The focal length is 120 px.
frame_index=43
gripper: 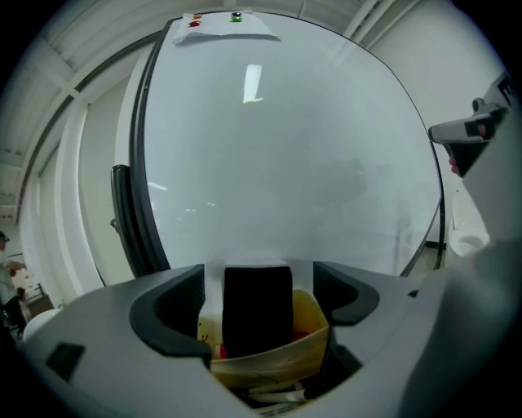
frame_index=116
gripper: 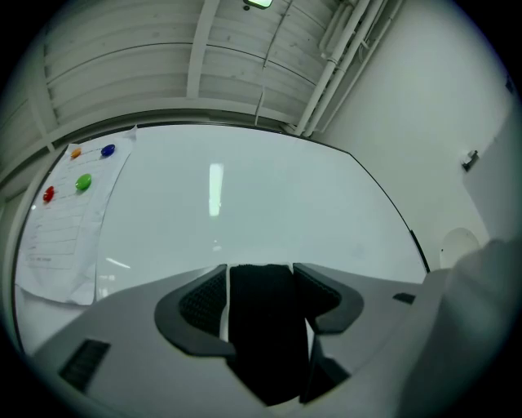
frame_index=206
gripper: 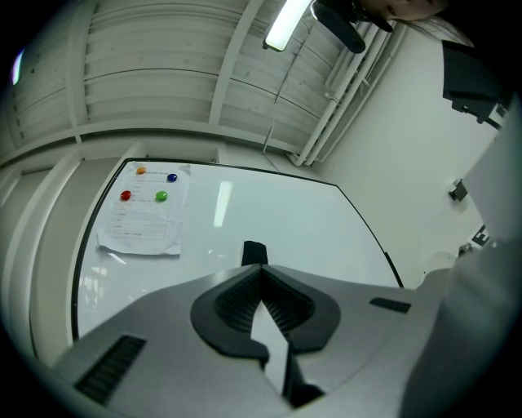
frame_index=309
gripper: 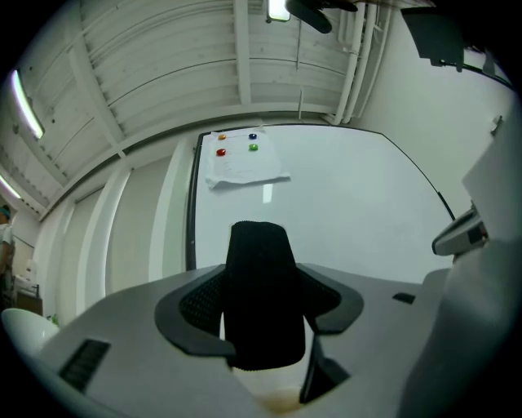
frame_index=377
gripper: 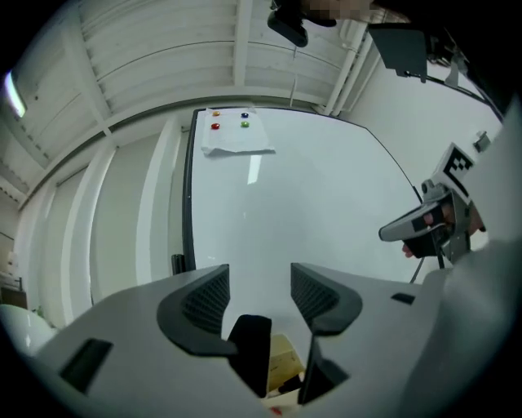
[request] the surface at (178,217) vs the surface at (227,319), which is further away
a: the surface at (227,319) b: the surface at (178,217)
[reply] b
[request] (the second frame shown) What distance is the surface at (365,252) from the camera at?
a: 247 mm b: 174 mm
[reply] b
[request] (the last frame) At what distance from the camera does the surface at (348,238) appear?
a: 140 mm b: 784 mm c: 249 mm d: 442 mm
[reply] c
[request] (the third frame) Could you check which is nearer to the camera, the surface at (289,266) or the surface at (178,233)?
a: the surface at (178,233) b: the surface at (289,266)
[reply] a
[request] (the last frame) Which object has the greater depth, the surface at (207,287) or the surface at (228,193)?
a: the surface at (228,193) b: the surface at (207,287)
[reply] a
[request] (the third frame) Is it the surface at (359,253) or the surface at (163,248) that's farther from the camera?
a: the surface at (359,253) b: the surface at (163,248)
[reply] a
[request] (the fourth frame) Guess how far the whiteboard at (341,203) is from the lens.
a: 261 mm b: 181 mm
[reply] a
